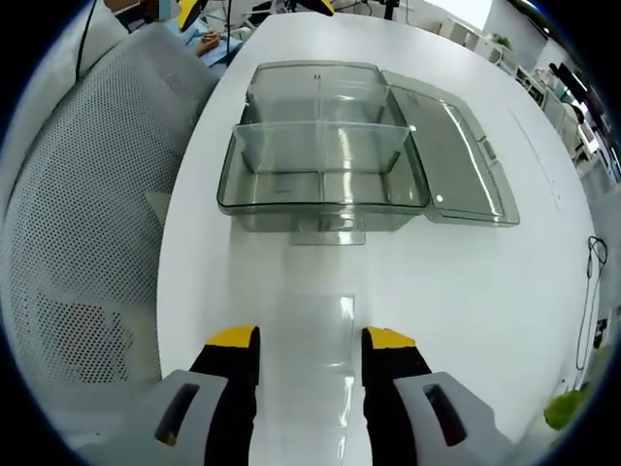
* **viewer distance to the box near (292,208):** 0.097 metres
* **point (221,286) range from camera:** 0.129 metres
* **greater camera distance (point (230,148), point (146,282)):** Point (146,282)
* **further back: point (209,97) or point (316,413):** Point (209,97)
